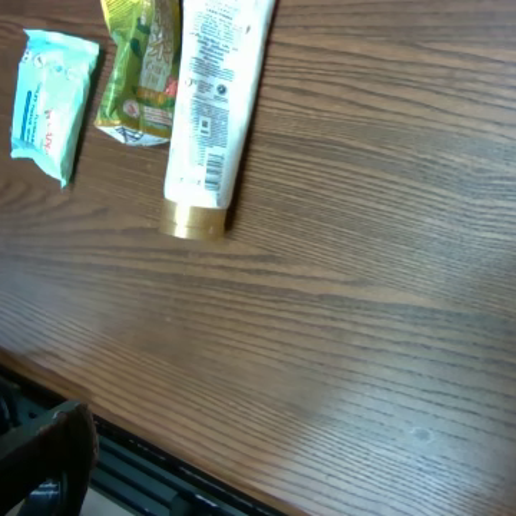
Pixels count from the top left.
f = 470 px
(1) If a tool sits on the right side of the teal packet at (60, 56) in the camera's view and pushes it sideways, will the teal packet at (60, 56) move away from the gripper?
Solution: Yes.
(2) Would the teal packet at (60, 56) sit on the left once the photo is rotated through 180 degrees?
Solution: No.
